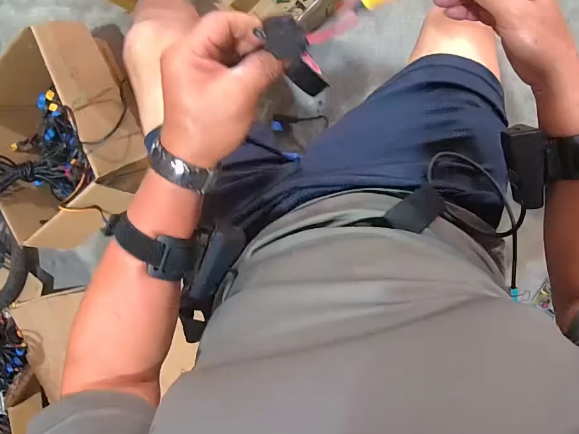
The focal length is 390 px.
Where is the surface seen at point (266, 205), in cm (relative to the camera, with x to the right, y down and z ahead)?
(-2.6, -1.2, 43.5)

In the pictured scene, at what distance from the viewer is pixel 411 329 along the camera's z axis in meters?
0.194

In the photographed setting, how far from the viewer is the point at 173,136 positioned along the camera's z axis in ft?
0.864

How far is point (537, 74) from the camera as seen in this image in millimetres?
245

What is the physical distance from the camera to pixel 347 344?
198mm

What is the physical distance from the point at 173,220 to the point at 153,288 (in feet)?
0.187

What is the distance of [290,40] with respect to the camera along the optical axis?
0.239m

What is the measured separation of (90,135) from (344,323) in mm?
619

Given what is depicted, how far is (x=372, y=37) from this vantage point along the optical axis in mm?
791

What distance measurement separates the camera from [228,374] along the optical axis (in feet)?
0.695

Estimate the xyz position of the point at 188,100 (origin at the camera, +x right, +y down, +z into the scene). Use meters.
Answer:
(-0.068, -0.079, 0.250)

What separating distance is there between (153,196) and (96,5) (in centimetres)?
95.8

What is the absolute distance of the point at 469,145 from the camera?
399mm

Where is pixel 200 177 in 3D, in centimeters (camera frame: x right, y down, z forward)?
(-6.4, -2.8, 27.6)

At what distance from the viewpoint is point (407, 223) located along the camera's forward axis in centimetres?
32.6
